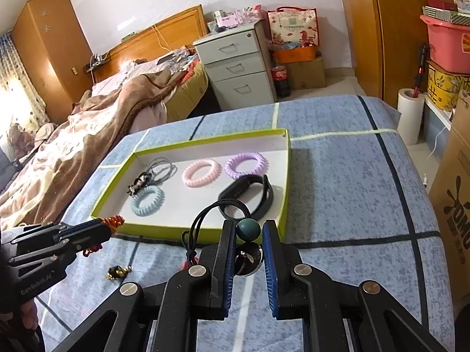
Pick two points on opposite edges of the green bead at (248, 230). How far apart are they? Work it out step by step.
Physical size ≈ 1.3 cm
Endpoints: (248, 218), (248, 241)
Size in pixels = 241 - 218 = 23 px
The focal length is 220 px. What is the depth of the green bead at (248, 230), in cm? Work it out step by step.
Depth = focal length × physical size / size in pixels = 220 × 1.3 / 23 = 12.4 cm
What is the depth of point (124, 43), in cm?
161.6
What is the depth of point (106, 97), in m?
1.533
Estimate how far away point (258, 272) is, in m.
0.190
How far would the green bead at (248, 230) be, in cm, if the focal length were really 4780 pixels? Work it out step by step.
Depth = focal length × physical size / size in pixels = 4780 × 1.3 / 23 = 270.2 cm
